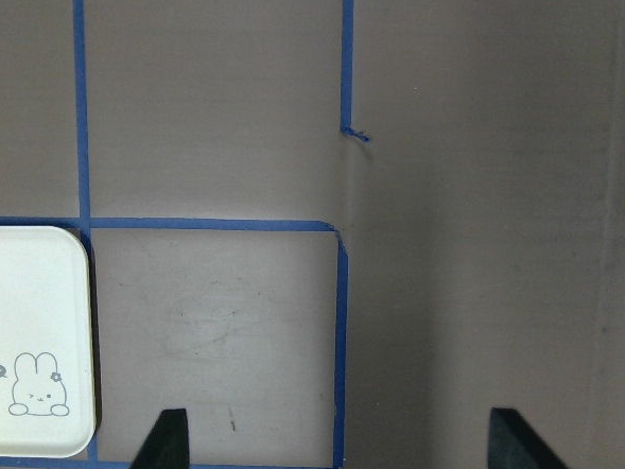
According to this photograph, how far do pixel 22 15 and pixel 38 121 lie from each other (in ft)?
0.309

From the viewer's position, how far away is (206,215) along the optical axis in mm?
454

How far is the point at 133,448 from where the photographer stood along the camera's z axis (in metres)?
0.474

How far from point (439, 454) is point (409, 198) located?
0.248m

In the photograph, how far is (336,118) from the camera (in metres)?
0.444

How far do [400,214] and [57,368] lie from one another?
1.168 ft

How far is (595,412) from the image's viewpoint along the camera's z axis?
18.40 inches

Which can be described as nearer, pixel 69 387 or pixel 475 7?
pixel 475 7

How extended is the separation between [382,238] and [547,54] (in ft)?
0.709

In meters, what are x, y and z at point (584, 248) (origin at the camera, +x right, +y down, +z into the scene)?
(0.249, 0.013, 0.454)

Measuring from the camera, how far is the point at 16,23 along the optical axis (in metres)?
0.439

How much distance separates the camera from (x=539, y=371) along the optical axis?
1.523ft

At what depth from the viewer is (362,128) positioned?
1.460 ft

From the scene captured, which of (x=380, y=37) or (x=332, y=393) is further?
(x=332, y=393)

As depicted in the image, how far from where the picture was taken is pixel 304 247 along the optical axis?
17.92 inches

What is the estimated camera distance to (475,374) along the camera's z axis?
1.525 feet

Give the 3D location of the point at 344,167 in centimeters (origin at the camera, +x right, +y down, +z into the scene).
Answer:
(2.9, -6.1, 44.8)

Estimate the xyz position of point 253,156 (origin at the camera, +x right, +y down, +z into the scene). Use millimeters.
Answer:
(-54, -71, 448)

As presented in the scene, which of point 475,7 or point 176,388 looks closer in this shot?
point 475,7

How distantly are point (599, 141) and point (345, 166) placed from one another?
228 mm

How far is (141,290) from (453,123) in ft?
1.066
